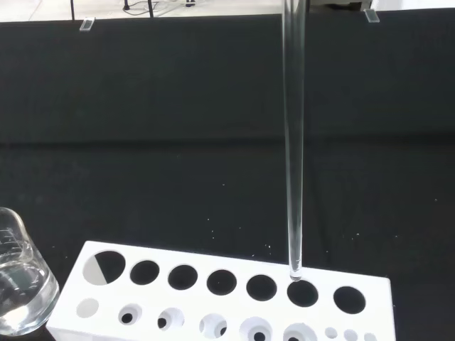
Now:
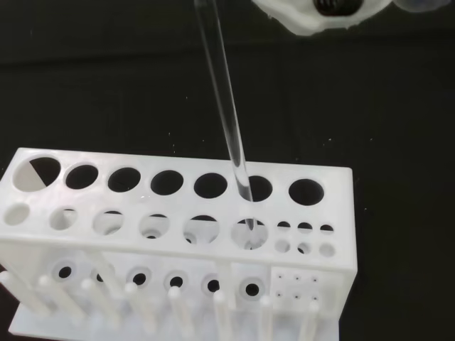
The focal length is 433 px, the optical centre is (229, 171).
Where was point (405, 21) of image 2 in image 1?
[422, 124]
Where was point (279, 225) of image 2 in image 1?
[326, 331]
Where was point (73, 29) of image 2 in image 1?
[120, 115]
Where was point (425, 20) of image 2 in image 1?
[440, 124]
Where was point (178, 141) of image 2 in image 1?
[216, 228]
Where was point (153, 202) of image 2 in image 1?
[211, 302]
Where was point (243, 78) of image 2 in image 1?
[275, 170]
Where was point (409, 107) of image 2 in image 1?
[429, 208]
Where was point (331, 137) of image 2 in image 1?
[359, 232]
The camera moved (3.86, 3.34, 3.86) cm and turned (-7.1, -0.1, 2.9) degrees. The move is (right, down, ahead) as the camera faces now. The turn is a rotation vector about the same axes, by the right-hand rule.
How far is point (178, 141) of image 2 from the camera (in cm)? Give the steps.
Match in image 1: (216, 228)
Lens distortion: small
Corrected for the turn = (216, 228) rotated by (7.1, 0.1, -2.9) degrees = (218, 175)
Shift in x = 218 - 178 = 40 px
Pixels from centre = 218 - 229 = -11 px
Depth = (focal length * move right - pixels from centre * move ahead) / shift = (433 * 3.86 - (-11) * 3.86) / 40 = (1671.38 - (-42.46)) / 40 = 1713.84 / 40 = 42.8 cm
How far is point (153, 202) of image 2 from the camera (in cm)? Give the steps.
Match in image 1: (211, 302)
Lens distortion: small
Corrected for the turn = (211, 302) rotated by (7.1, 0.1, -2.9) degrees = (217, 246)
Shift in x = 217 - 153 = 64 px
Pixels from centre = 217 - 229 = -12 px
Depth = (focal length * move right - pixels from centre * move ahead) / shift = (433 * 3.86 - (-12) * 3.86) / 64 = (1671.38 - (-46.32)) / 64 = 1717.7 / 64 = 26.8 cm
